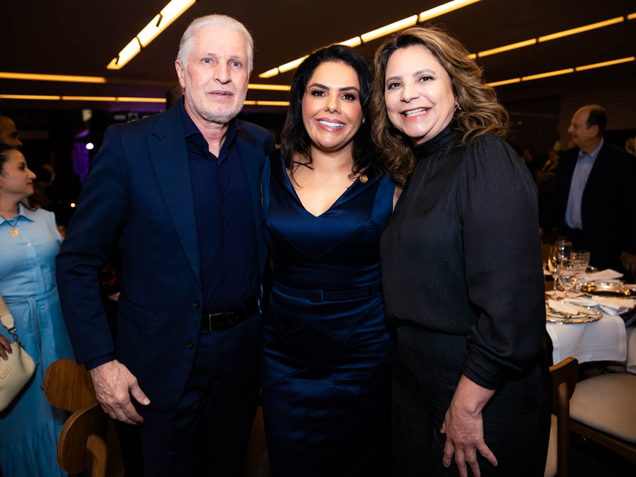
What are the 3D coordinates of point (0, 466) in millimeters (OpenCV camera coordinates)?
(-1477, 1060, 2084)

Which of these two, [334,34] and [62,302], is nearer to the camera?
[62,302]

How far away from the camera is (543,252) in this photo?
4.31 metres

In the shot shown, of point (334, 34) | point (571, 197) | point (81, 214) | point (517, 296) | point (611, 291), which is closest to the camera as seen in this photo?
point (517, 296)

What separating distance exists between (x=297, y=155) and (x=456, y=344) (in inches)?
45.4

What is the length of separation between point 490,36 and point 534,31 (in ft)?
1.95

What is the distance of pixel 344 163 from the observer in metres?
2.01

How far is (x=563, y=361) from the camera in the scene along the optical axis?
154 centimetres

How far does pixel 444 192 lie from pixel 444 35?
525 mm

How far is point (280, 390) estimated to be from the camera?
190 centimetres

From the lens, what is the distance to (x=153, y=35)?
20.4 ft

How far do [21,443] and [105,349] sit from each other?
1.25m

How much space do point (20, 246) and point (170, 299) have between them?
1.21 metres

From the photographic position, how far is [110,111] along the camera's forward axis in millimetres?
13110

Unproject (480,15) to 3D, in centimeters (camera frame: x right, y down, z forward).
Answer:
(206, -284, 591)

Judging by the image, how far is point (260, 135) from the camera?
209 centimetres

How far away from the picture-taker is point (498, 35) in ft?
22.6

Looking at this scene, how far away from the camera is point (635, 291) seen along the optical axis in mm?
2861

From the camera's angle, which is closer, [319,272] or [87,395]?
[87,395]

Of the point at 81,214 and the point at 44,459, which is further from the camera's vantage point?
the point at 44,459

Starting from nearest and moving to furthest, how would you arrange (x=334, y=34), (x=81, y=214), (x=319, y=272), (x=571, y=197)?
1. (x=81, y=214)
2. (x=319, y=272)
3. (x=571, y=197)
4. (x=334, y=34)

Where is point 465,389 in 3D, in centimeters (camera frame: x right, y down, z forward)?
(38, 39, 120)

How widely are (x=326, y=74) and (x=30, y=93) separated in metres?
10.5
